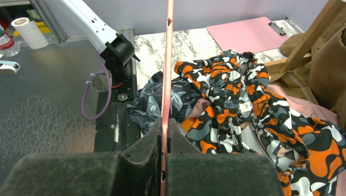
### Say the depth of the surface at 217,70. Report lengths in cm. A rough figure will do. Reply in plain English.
It's 46 cm away.

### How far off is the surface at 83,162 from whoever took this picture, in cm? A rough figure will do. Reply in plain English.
The depth is 3 cm.

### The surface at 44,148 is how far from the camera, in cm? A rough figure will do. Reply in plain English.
Approximately 46 cm.

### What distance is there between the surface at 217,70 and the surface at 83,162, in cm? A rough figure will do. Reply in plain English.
That's roughly 45 cm.

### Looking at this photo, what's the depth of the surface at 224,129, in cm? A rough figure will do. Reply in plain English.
It's roughly 34 cm from the lens.

